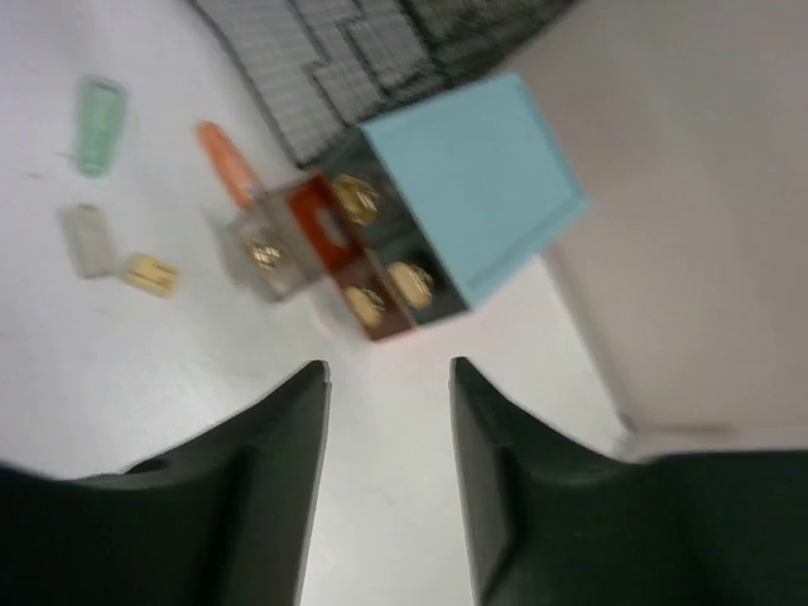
[request] To centre the eraser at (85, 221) by trimming the frame, which side should I trim, right or left?
[reply] Right.
[request] If this photo were flipped vertically, which side would the eraser be on, right or left?
[reply] Left.
[request] If this photo were printed across a two-page spread, which page would the small yellow block at (147, 274) be on, left or right?
[reply] Left.
